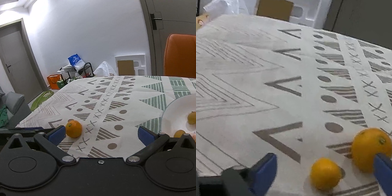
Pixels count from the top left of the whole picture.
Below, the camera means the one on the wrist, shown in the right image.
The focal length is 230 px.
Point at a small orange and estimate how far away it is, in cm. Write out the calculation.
Position in the image: (325, 173)
Edges: (313, 187), (335, 163)
Span in pixels = √((335 − 313)² + (187 − 163)²) = 33 px
Real span ≈ 2.6 cm
Distance from the camera = focal length × real span ÷ span in pixels = 230 × 2.6 ÷ 33 = 18.1 cm
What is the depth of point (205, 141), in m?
0.170
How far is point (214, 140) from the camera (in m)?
0.173
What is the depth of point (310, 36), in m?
0.401
